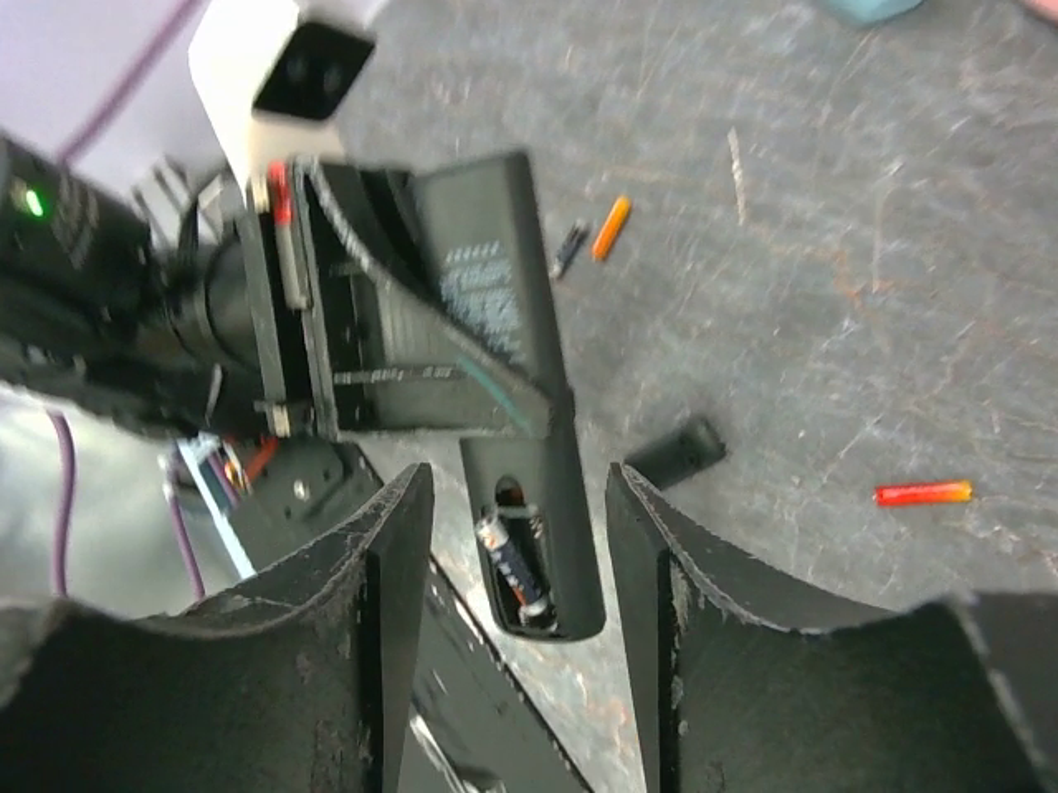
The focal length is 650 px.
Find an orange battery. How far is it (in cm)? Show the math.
Position in the image: (615, 222)
Opposite edges: (595, 259), (627, 198)
Span in pixels = √((627 − 595)² + (259 − 198)²) = 69 px
Actual span ≈ 4.7 cm
Distance from the camera = focal length × actual span ÷ span in pixels = 650 × 4.7 ÷ 69 = 44.3 cm
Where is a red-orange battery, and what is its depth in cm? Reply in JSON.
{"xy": [953, 491], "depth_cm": 31.9}
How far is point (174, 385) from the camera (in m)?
0.39
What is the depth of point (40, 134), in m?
0.55
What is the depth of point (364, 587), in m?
0.10
